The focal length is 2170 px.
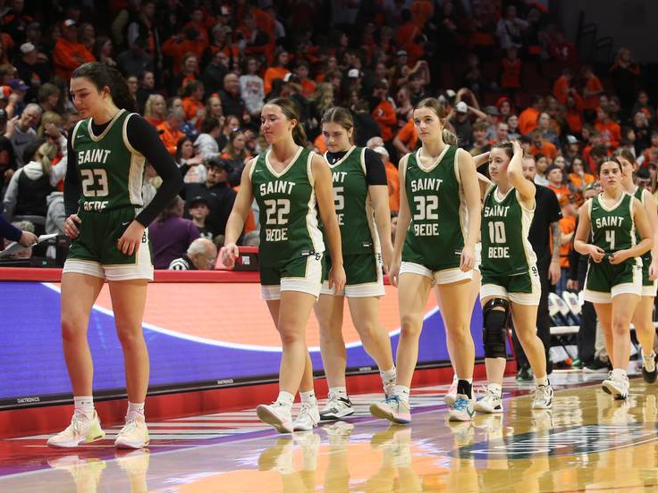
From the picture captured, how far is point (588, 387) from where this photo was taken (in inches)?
823

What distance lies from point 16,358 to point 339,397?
8.34ft

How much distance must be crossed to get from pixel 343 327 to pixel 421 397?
6.42 feet

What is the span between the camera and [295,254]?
43.8 ft

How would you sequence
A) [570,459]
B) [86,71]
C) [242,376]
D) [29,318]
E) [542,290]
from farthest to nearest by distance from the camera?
[542,290] > [242,376] > [29,318] > [86,71] > [570,459]

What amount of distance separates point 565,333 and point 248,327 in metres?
10.8

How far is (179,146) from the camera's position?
27.3m

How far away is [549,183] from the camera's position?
32709 millimetres

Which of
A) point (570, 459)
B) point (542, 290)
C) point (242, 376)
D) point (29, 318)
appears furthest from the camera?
point (542, 290)

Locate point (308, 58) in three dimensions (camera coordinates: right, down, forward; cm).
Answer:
(-36, -333, 3847)

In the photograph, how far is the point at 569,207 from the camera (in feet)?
103

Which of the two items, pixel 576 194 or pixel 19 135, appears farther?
pixel 576 194

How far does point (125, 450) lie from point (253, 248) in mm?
7387

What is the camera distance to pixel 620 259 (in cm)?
1848

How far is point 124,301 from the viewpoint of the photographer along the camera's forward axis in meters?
12.3

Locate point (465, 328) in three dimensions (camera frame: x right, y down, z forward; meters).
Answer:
(0.96, 0.57, 15.26)

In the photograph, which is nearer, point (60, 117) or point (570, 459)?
point (570, 459)

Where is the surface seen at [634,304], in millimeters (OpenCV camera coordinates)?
(2591, 497, 18446)

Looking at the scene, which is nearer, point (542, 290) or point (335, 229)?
point (335, 229)

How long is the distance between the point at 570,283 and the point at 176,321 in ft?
29.7

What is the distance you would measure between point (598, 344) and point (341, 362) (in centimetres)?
1075

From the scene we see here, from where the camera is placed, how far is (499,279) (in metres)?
16.8

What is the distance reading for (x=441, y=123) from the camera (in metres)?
15.1
